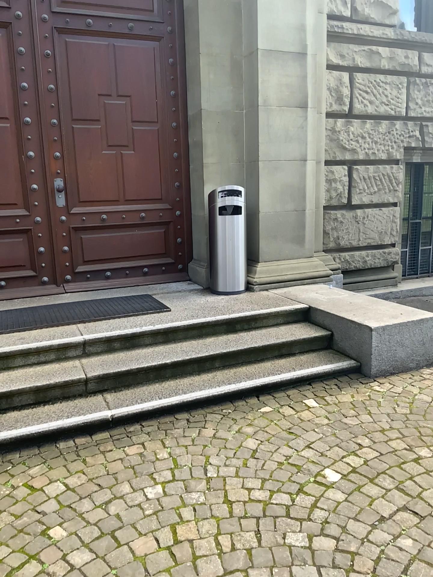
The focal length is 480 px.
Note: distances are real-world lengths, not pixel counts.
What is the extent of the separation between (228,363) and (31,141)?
2.81 meters

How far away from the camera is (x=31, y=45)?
14.4 feet

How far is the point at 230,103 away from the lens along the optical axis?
482 cm

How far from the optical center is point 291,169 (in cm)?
495

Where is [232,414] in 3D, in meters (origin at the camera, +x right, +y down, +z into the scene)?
(0.11, 0.84, 3.06)

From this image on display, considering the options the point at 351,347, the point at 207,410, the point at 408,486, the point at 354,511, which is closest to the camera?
the point at 354,511

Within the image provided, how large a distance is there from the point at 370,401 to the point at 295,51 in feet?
11.3

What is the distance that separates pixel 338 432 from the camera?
281 cm

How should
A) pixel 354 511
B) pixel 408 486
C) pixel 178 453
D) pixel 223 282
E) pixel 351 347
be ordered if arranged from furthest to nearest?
pixel 223 282 → pixel 351 347 → pixel 178 453 → pixel 408 486 → pixel 354 511

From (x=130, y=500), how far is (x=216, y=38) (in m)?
4.24

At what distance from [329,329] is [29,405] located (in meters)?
2.42

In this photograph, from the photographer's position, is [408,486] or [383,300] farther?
[383,300]

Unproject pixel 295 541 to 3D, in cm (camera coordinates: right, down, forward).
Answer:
(33, 107, 198)

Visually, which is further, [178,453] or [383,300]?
[383,300]

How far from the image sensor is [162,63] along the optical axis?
4926 mm

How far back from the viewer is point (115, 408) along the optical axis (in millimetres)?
2990

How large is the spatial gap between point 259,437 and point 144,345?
1.25 m

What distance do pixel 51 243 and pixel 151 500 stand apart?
124 inches

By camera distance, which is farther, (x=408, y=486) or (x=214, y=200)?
(x=214, y=200)

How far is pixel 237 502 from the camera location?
2.22m

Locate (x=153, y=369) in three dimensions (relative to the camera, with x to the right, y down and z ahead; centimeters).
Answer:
(-45, 63, 349)

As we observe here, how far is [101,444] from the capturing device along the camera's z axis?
2.77 metres

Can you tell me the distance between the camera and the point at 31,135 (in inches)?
178
